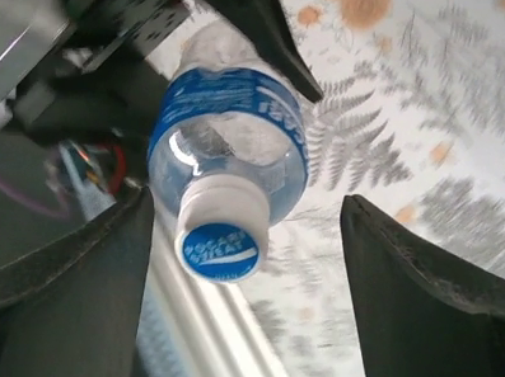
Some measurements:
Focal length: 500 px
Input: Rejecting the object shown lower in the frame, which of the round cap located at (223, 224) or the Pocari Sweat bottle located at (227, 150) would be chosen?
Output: the Pocari Sweat bottle
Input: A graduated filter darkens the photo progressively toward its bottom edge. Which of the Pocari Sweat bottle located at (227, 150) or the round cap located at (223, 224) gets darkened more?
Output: the round cap
